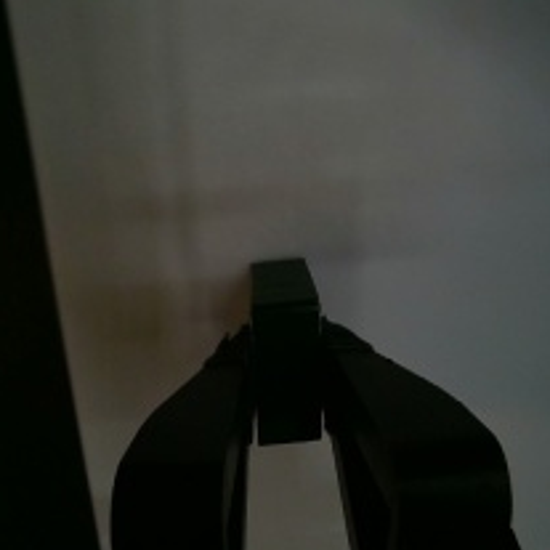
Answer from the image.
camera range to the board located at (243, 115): 14.7 centimeters
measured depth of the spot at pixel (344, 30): 14.2 centimeters
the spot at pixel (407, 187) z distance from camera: 15.7 centimeters
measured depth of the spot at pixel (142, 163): 14.9 centimeters
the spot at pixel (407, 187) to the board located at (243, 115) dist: 6.4 centimeters
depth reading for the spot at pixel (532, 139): 15.6 centimeters
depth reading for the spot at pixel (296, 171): 15.3 centimeters
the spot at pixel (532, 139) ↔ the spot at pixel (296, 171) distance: 8.8 centimeters
